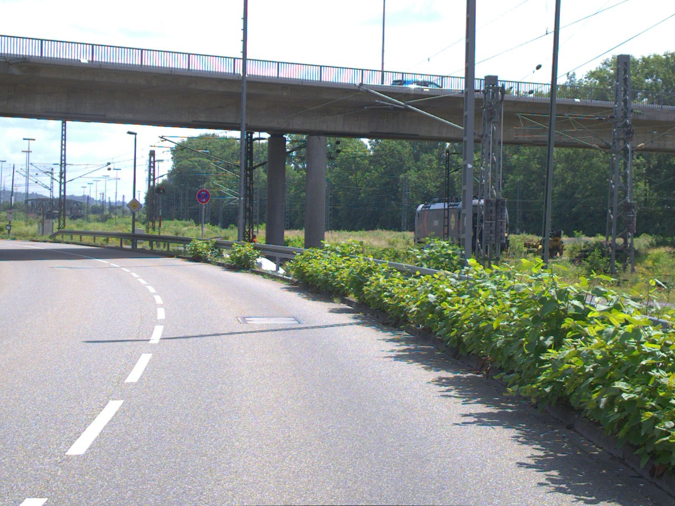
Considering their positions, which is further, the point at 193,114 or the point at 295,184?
the point at 295,184

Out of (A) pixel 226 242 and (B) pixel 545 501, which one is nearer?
(B) pixel 545 501

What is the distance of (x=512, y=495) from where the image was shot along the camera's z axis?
822 centimetres

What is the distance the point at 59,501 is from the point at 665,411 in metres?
3.39

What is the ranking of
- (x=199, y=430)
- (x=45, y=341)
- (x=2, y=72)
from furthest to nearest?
(x=2, y=72), (x=45, y=341), (x=199, y=430)

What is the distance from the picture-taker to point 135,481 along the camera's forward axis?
8594 mm

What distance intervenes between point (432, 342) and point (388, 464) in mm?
9376

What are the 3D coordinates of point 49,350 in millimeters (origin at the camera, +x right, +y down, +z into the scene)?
(-3462, 1160, 17358)

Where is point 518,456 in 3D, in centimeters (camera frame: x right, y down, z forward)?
(118, 132, 945)

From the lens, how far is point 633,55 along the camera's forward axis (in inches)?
2337

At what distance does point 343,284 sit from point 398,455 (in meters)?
19.3

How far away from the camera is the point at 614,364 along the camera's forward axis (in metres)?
9.42

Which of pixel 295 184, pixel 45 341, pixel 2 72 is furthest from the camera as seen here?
pixel 295 184

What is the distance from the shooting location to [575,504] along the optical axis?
787cm

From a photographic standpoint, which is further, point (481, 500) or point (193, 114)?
point (193, 114)

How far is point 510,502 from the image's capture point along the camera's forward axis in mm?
7948

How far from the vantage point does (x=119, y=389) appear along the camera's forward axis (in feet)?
43.5

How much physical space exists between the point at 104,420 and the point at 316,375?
3.62 meters

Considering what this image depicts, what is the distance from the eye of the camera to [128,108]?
6467 centimetres

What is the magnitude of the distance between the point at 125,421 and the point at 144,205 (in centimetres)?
6628

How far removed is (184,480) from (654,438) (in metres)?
2.74

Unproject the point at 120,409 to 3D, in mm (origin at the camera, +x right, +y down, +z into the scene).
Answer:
(-1779, 1280, 11889)

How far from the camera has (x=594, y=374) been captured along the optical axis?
9.36m
